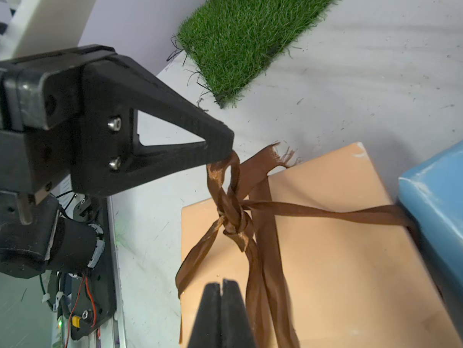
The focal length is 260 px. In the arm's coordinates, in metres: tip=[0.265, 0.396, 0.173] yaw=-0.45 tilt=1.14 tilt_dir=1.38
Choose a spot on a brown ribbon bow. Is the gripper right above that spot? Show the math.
Brown ribbon bow: pixel (252, 230)
Going straight down, the gripper lands at: (291, 315)
Error right in the picture ≈ -0.017 m
Error up in the picture ≈ 0.049 m
Picture right, in the arm's axes = (cos(yaw), sin(yaw)) = (cos(-0.45), sin(-0.45)) = (0.900, -0.435)
Picture up, in the arm's axes = (-sin(yaw), cos(yaw)) = (0.435, 0.900)
Move = error right · picture right + error up · picture up = -0.017 · (0.900, -0.435) + 0.049 · (0.435, 0.900) = (0.006, 0.051) m
Goal = tip + move = (0.265, 0.396) + (0.006, 0.051) = (0.271, 0.447) m
Length of the move = √(0.006² + 0.051²) = 0.051 m
Lined up (within 0.02 m)? 0.051 ≥ 0.02, so no
